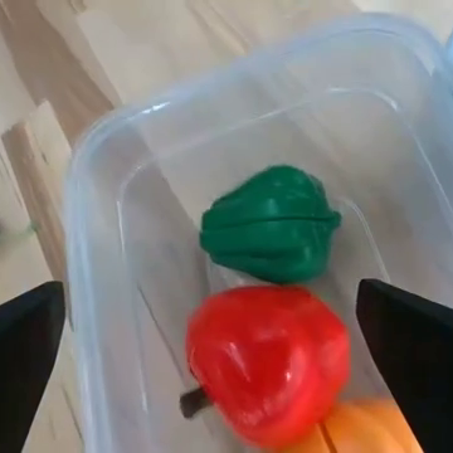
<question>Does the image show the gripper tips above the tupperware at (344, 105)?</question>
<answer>No.</answer>
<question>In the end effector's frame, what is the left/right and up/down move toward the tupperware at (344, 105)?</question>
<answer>The in-plane displacement from the gripper axis to the tupperware at (344, 105) amounts to 7.1 centimetres right and 4.2 centimetres up.</answer>
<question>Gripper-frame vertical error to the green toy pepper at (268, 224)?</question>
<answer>In the wrist camera image, the vertical offset of the green toy pepper at (268, 224) from the gripper's pointing line is 0.3 centimetres up.</answer>
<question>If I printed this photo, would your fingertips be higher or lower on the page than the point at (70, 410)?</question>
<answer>In the photo, the fingertips appear higher than the point at (70, 410).</answer>
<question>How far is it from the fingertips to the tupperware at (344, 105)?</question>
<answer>Distance from the claw tips to the tupperware at (344, 105) is estimated at 13.9 centimetres.</answer>
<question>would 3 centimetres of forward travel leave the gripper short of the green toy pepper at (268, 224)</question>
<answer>yes</answer>
